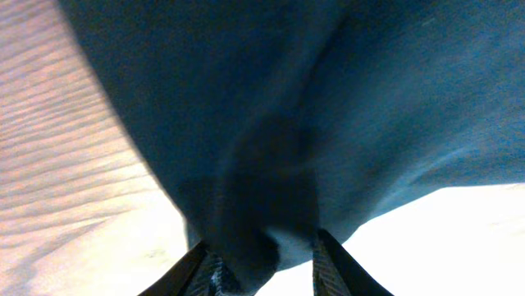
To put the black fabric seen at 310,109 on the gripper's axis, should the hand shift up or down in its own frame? up
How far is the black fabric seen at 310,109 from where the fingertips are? 0.067 m
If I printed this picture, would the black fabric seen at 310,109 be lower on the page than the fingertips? no
